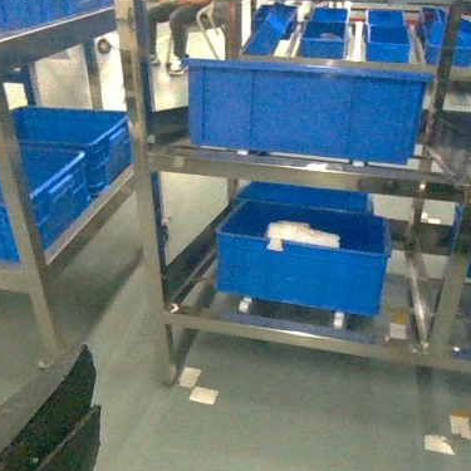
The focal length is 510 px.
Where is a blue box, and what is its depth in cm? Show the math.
Location: (302, 274)
Opposite edges: (218, 241), (384, 267)
Size in pixels = sqrt((384 - 218)**2 + (267 - 241)**2) = 168 px
Actual size ~ 40.3 cm
Distance from the camera = focal length * actual size / size in pixels = 510 * 40.3 / 168 = 122.3 cm
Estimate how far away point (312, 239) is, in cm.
122.2
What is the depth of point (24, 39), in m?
1.012
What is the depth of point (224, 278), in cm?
129.0
